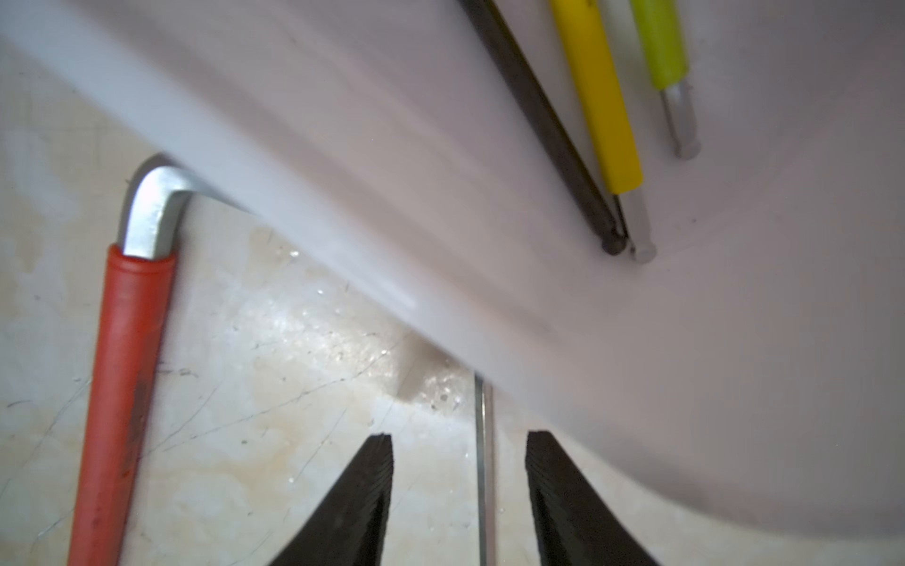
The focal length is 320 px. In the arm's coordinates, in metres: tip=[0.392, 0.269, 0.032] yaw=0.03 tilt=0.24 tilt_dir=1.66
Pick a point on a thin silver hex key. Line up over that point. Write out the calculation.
Thin silver hex key: pixel (482, 465)
Going straight down, the gripper lands at: (455, 419)
Error right in the picture ≈ 0.009 m
Error up in the picture ≈ -0.019 m
Picture right, in the arm's axes = (cos(yaw), sin(yaw)) = (cos(0.03), sin(0.03)) = (1.000, 0.030)
Picture up, in the arm's axes = (-sin(yaw), cos(yaw)) = (-0.030, 1.000)
Move = error right * picture right + error up * picture up = 0.009 * (1.000, 0.030) + (-0.019) * (-0.030, 1.000) = (0.010, -0.019) m
Target = tip + move = (0.392, 0.269) + (0.010, -0.019) = (0.402, 0.250) m
Length of the move = sqrt(0.010^2 + (-0.019)^2) = 0.021 m
Lined up to begin with (within 0.02 m)? 0.021 >= 0.02, so no
